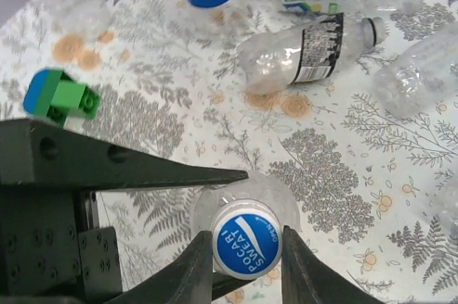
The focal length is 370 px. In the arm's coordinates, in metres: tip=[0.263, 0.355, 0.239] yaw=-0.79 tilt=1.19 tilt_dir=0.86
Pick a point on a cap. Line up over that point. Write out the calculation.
Cap: pixel (246, 227)
Going straight down, the gripper lands at: (248, 239)
Gap right in the picture ≈ 0.001 m
Gap up in the picture ≈ 0.004 m
Picture right, in the arm's axes = (cos(yaw), sin(yaw)) = (cos(-0.79), sin(-0.79)) = (0.704, -0.710)
Picture up, in the arm's axes = (-sin(yaw), cos(yaw)) = (0.710, 0.704)
Move = gap right × picture right + gap up × picture up = 0.001 × (0.704, -0.710) + 0.004 × (0.710, 0.704) = (0.004, 0.002) m
New position = tip + move = (0.263, 0.355) + (0.004, 0.002) = (0.267, 0.357) m
Distance to move = √(0.004² + 0.002²) = 0.004 m
Lined up before moving (within 0.02 m)? 0.004 < 0.02, so yes
